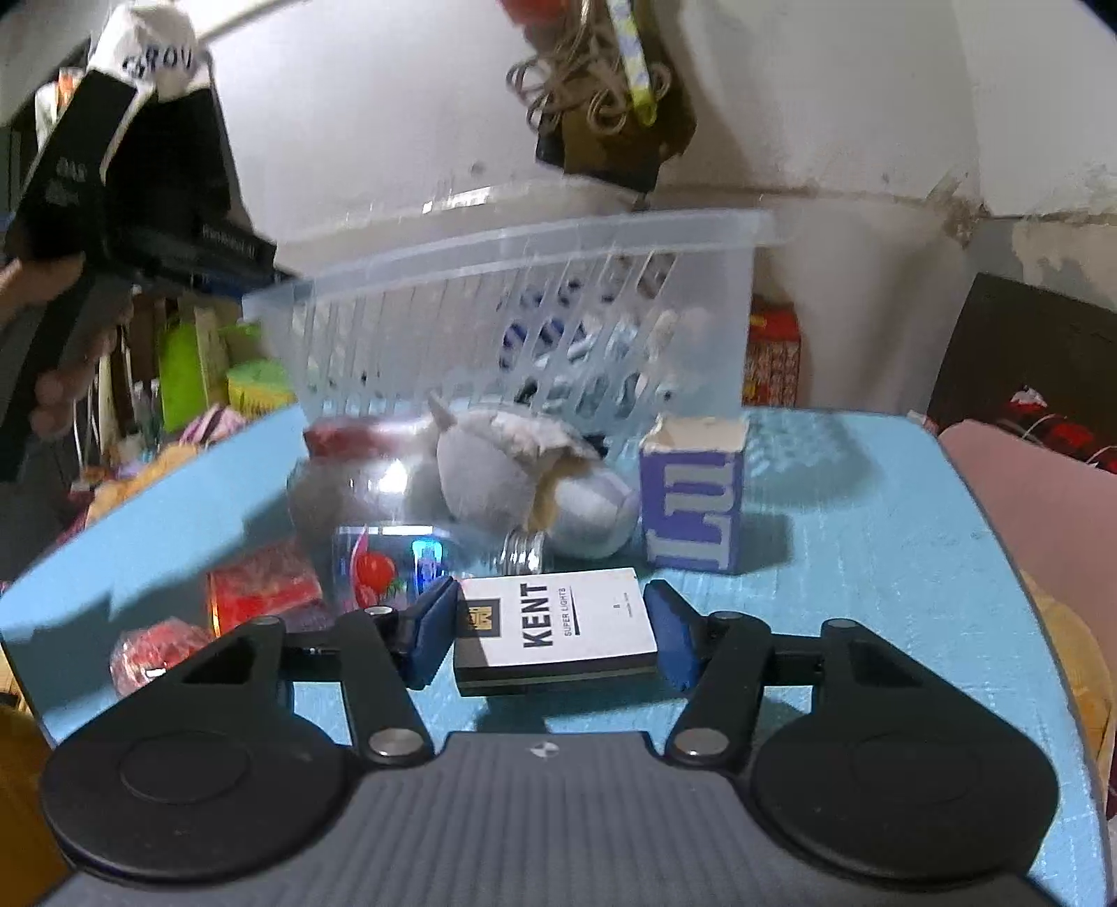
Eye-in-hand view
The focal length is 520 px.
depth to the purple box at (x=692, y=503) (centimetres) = 17.7
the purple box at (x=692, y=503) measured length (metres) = 0.057
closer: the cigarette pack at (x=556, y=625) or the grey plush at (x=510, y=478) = cigarette pack
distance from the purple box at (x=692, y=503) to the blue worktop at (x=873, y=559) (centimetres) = 8.4
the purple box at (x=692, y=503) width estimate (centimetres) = 3.6
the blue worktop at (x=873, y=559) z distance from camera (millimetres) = 179
